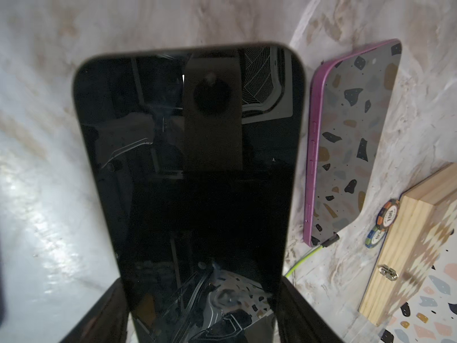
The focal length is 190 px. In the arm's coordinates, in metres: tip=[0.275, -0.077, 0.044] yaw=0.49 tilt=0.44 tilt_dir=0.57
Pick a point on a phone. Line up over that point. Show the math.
Phone: pixel (353, 81)
Spot straight below the gripper: (204, 287)
Error right in the picture: about 0.113 m
Error up in the picture: about 0.087 m
Picture right, in the arm's axes = (cos(yaw), sin(yaw)) = (cos(0.49), sin(0.49)) = (0.882, 0.471)
Picture up, in the arm's axes = (-sin(yaw), cos(yaw)) = (-0.471, 0.882)
Move = error right * picture right + error up * picture up = 0.113 * (0.882, 0.471) + 0.087 * (-0.471, 0.882) = (0.059, 0.130) m
Target = tip + move = (0.275, -0.077) + (0.059, 0.130) = (0.334, 0.053) m
Distance to move = sqrt(0.059^2 + 0.130^2) = 0.143 m
Lined up before the move (within 0.02 m)? 0.143 >= 0.02, so no
